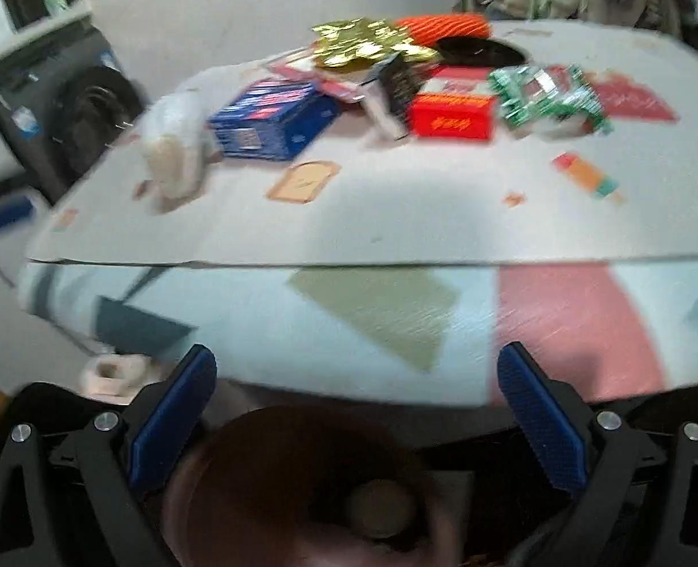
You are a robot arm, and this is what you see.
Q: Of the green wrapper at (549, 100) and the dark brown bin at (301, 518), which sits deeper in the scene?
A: dark brown bin
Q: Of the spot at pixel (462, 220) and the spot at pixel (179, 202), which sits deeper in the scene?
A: spot at pixel (179, 202)
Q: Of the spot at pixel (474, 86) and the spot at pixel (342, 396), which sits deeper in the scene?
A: spot at pixel (474, 86)
